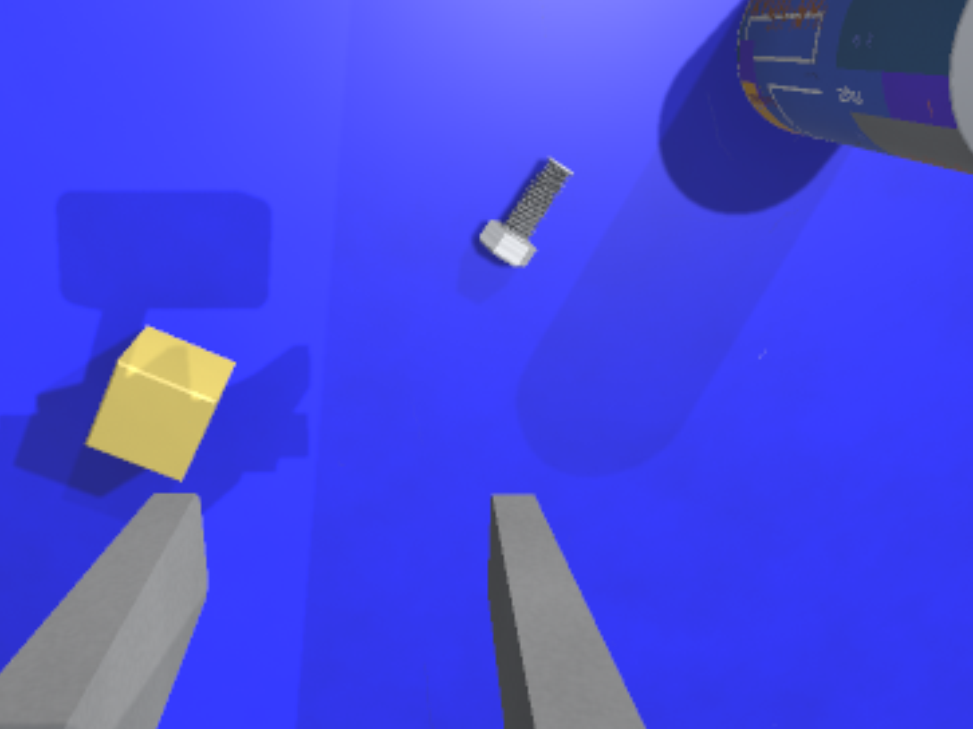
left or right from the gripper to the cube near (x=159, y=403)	left
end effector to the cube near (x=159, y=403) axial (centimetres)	16.3
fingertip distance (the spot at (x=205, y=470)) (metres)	0.241
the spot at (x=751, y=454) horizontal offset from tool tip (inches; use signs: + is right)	+6.2
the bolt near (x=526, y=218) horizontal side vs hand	right
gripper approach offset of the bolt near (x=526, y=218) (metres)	0.190
